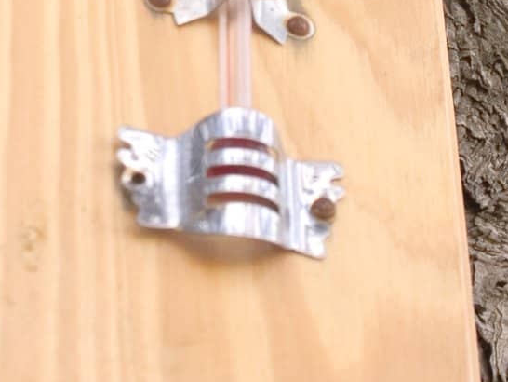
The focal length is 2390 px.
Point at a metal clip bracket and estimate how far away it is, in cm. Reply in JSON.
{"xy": [230, 182], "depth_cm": 21.2}
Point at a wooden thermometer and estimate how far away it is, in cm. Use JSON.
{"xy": [192, 0], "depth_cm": 22.6}
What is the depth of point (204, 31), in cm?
22.5
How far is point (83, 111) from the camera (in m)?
0.215
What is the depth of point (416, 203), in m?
0.223
